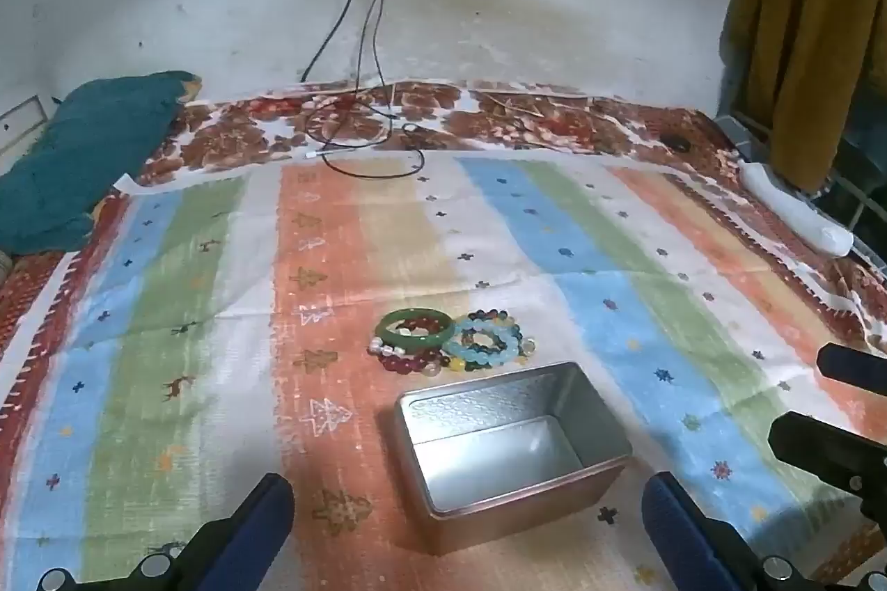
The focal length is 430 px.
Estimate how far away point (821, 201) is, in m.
0.85
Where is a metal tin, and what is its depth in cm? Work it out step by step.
Pixel: (505, 454)
Opposite edges: (496, 375), (532, 526)
Size in the image = √((532 - 496)² + (526 - 375)²) = 155 px
Actual size ≈ 11.0 cm
Distance from the camera = focal length × actual size / size in the image = 430 × 11.0 / 155 = 30.5 cm
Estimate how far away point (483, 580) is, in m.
0.26
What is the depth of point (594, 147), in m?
0.92
